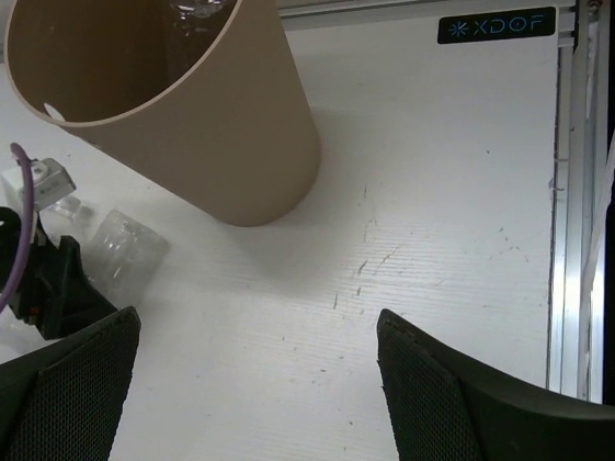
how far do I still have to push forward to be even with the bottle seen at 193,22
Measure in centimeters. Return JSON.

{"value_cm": 29.6}

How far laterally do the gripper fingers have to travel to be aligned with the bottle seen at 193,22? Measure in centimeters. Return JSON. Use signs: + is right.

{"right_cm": -6.3}

